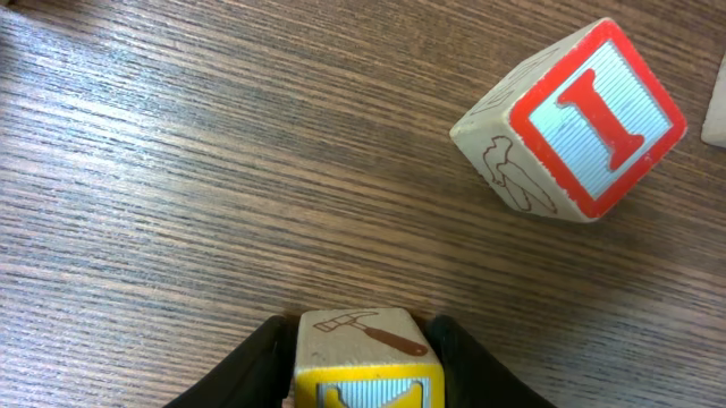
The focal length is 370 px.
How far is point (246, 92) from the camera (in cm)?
9.3
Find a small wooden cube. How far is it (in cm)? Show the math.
Location: (366, 362)
Endpoints: (296, 358), (437, 358)
Apparent size = 437 - 296 = 141 px
Real size ≈ 2.8 cm
Distance = focal length · real size / apparent size = 370 · 2.8 / 141 = 7.3 cm
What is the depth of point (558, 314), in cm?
10.7
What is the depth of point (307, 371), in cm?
6.9
